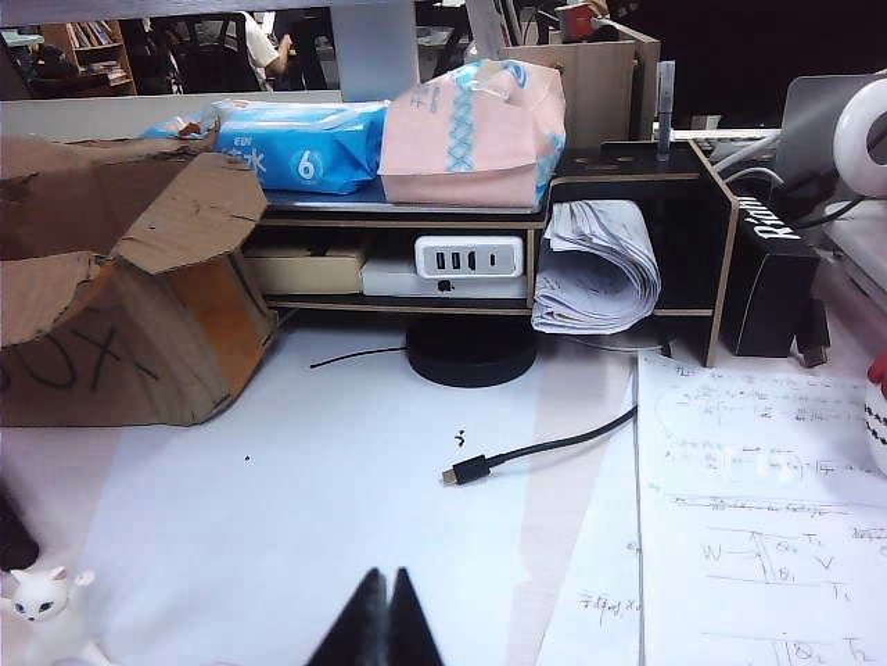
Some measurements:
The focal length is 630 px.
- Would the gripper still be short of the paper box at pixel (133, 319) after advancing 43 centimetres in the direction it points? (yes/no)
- No.
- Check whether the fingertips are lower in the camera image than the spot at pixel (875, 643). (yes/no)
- No.
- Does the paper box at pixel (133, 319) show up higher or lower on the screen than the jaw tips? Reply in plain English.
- In the photo, the paper box at pixel (133, 319) appears higher than the jaw tips.
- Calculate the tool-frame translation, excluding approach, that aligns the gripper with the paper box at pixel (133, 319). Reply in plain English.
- The sideways and vertical offset from the gripper's axis to the paper box at pixel (133, 319) is 6.8 inches left and 3.8 inches down.
